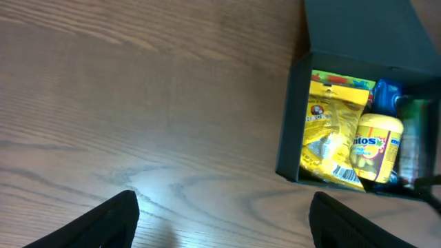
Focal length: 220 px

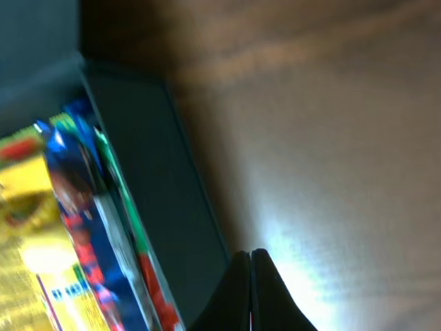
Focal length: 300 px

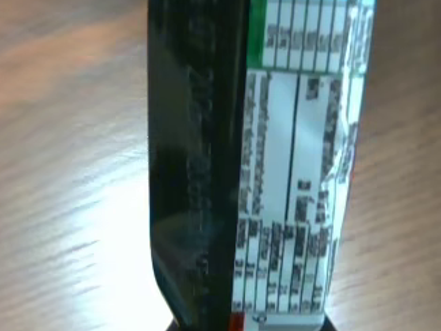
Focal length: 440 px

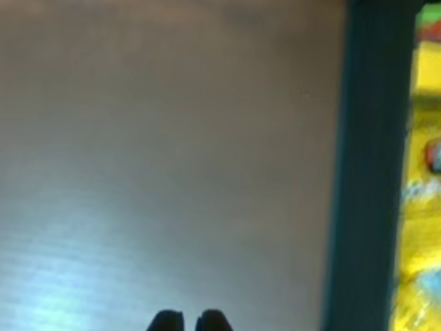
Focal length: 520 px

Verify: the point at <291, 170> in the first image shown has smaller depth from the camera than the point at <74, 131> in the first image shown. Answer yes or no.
yes
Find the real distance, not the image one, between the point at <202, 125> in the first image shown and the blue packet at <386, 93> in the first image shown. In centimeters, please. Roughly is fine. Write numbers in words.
thirty centimetres
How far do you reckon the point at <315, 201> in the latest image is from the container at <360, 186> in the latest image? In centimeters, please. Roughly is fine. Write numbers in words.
four centimetres
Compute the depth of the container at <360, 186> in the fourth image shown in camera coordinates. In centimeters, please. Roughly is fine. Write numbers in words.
twenty-four centimetres
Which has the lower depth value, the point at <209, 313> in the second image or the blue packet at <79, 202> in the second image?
the point at <209, 313> in the second image
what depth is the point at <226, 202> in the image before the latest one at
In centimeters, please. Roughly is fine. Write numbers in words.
seven centimetres
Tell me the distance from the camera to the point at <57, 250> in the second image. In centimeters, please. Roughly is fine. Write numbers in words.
seventeen centimetres
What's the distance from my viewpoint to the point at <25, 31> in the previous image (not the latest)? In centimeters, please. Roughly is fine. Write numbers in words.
twelve centimetres
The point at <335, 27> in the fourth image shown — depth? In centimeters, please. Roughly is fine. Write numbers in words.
twenty-seven centimetres
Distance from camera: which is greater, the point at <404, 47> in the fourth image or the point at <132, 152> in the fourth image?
the point at <132, 152> in the fourth image
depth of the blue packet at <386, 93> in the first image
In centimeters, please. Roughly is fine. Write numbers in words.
thirty-five centimetres
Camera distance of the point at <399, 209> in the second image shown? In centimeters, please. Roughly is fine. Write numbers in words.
nineteen centimetres
